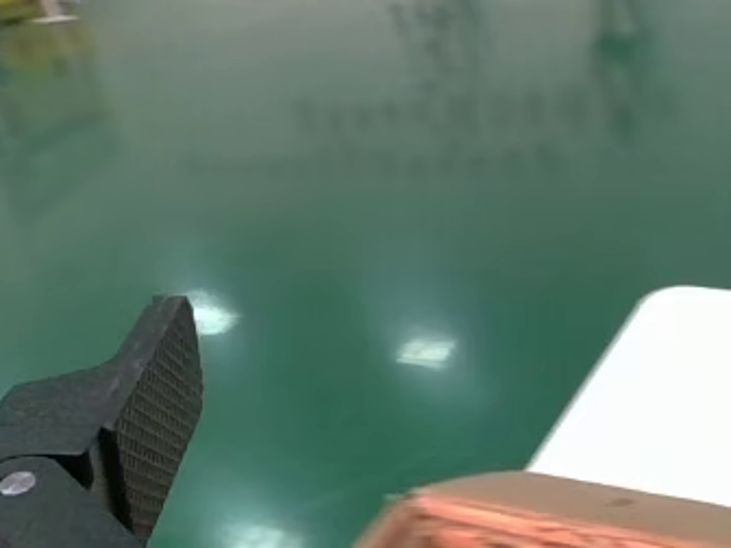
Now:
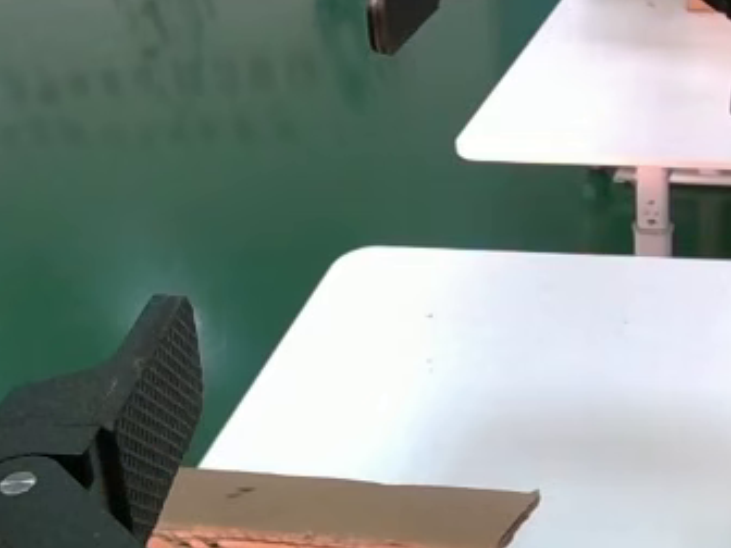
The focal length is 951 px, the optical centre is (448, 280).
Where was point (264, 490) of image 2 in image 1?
[642, 503]
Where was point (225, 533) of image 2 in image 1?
[627, 535]
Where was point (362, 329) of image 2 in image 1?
[676, 365]
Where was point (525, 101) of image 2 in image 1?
out of view
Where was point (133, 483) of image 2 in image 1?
on the gripper
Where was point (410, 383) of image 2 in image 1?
[726, 422]
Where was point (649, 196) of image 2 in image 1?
out of view
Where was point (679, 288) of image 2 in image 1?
out of view
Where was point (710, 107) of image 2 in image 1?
out of view
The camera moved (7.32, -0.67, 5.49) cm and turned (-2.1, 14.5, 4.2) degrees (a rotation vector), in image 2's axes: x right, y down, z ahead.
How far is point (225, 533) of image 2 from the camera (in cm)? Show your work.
Match in image 1: (627, 535)
Lens distortion: small
Corrected for the turn = (627, 535) rotated by (2.1, -14.5, -4.2) degrees = (400, 489)
Parallax in x = 400 - 225 = 175 px
Pixels from centre = 400 - 448 = -48 px
Depth = (focal length * move right - pixels from centre * move ahead) / parallax = (951 * 7.32 - (-48) * 5.49) / 175 = (6961.32 - (-263.52)) / 175 = 7224.84 / 175 = 41.3 cm
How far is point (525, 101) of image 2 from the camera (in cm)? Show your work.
Match in image 1: out of view, so can't triangulate
Depth ≈ 133.1 cm
